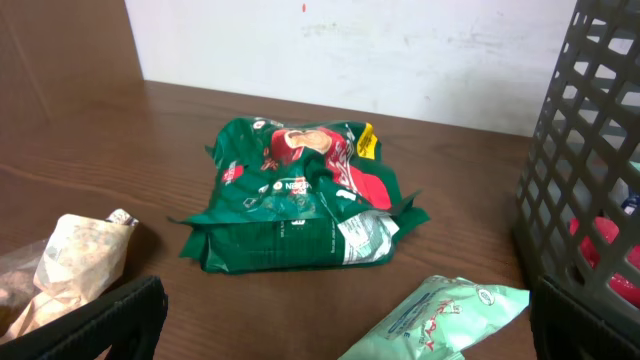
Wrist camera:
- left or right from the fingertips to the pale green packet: right
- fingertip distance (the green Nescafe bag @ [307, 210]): 7.1 in
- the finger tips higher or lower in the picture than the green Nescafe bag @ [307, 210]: lower
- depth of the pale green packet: 8.5 in
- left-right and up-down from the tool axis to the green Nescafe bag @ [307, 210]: 0.5 in left, 2.8 in down
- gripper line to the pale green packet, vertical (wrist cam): 4.0 in down
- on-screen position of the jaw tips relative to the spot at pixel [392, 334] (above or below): above
